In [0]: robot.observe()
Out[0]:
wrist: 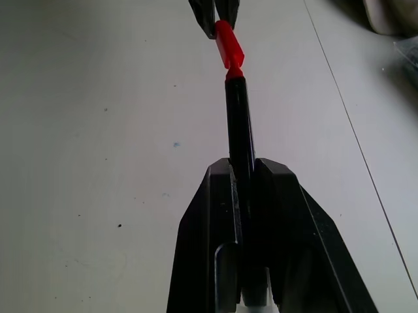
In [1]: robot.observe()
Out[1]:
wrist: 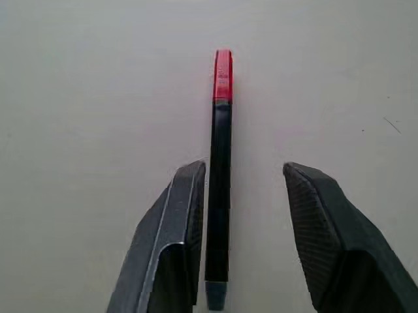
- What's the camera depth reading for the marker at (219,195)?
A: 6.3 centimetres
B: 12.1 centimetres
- B
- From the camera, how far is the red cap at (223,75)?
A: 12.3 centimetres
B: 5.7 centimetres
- A
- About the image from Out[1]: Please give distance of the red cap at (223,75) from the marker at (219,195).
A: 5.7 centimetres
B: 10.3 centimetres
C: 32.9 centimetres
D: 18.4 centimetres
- A
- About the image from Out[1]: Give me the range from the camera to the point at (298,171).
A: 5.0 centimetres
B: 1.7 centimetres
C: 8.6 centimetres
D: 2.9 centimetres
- C
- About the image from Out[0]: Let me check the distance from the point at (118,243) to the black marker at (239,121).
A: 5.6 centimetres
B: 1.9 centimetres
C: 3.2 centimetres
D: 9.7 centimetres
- D
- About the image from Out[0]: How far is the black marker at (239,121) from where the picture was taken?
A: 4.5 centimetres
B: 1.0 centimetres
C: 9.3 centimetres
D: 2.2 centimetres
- C
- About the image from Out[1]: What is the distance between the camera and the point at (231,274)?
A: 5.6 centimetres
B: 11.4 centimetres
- B
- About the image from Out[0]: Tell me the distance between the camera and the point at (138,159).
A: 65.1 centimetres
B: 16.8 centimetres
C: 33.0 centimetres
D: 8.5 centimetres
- B
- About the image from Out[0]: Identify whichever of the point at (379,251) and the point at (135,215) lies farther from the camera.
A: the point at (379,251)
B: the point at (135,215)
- A
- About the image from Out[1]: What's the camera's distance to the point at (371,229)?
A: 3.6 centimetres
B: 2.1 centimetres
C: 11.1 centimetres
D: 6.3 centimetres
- D
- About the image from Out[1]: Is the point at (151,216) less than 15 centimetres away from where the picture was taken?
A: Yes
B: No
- A
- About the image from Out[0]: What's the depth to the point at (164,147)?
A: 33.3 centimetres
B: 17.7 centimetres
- B
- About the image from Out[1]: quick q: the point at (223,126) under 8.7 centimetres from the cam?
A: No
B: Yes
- A
